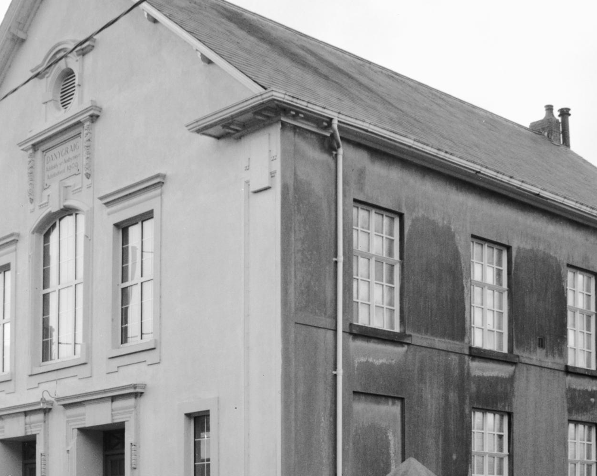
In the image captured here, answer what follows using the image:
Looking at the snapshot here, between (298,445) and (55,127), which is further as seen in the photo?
(55,127)

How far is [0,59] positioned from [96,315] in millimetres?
6054

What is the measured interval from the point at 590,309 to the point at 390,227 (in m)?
6.01

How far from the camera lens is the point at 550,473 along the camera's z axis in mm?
21710

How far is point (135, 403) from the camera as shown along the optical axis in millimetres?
19727

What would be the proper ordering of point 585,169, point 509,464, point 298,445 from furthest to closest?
point 585,169 → point 509,464 → point 298,445

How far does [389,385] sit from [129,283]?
473cm

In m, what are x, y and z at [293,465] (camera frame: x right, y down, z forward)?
(-0.08, 3.11, 17.14)

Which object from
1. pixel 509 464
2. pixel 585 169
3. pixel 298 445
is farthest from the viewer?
pixel 585 169

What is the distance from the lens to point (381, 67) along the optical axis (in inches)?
1075

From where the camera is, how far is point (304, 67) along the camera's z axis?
2179cm

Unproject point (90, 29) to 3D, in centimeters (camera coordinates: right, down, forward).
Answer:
(-359, -360, 2201)

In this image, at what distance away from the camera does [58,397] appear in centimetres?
2135

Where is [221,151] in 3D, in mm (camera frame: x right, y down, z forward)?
(-1147, -1281, 18862)

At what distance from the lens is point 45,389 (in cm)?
2182

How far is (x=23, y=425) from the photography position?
22.1 meters

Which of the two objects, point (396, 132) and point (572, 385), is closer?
point (396, 132)

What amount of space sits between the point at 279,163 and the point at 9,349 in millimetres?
8060

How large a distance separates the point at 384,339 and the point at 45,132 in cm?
759

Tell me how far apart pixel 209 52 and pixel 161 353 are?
183 inches

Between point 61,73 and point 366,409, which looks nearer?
point 366,409

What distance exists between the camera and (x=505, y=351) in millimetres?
21514

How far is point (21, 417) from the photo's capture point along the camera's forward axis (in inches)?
876
